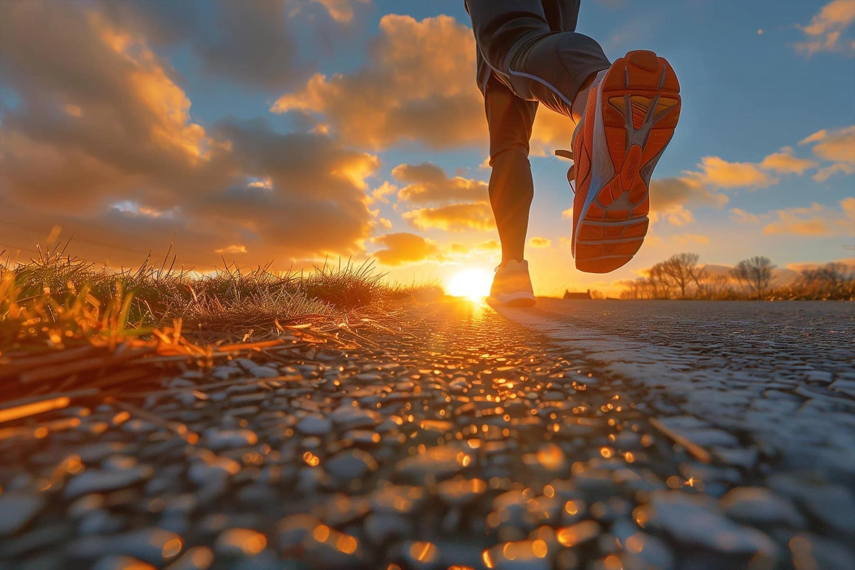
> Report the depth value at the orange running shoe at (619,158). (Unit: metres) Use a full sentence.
Looking through the camera, the orange running shoe at (619,158) is about 0.627 metres away.
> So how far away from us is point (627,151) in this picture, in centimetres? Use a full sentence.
From where the picture was taken, point (627,151) is about 62.2 centimetres away.
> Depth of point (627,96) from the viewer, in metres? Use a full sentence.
In this image, the depth of point (627,96) is roughly 0.574 metres.
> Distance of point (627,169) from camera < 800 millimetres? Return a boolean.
true
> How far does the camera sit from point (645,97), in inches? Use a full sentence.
In camera coordinates, point (645,97) has a depth of 22.8 inches.
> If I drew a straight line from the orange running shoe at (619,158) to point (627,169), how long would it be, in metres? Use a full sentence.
Between the orange running shoe at (619,158) and point (627,169), the distance is 0.023 metres.
